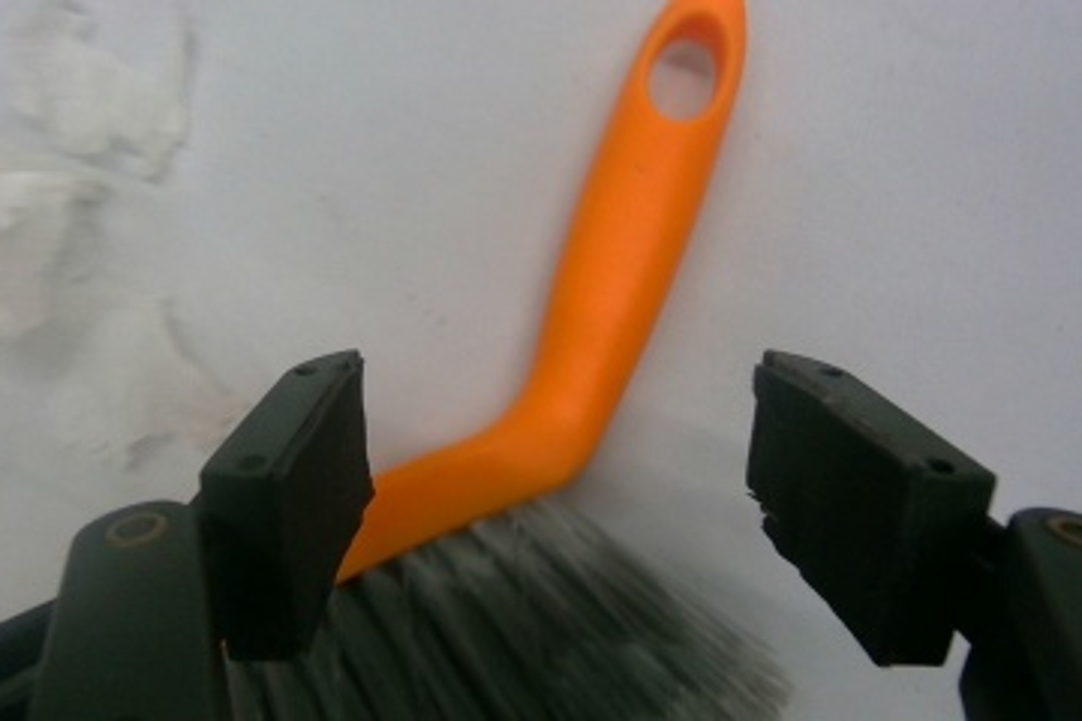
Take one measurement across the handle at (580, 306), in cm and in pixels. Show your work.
True span ~ 12.0 cm
Edge pixels: (441, 535), (743, 41)
Span in the image = sqrt((743 - 441)**2 + (535 - 41)**2) = 579 px
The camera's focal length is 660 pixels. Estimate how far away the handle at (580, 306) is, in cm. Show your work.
Depth = focal length * true span / span in the image = 660 * 12.0 / 579 = 13.7 cm
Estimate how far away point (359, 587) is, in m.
0.135
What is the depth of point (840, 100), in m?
0.148
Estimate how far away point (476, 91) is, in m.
0.154
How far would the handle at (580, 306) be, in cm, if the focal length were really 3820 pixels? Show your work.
Depth = focal length * true span / span in the image = 3820 * 12.0 / 579 = 79.2 cm
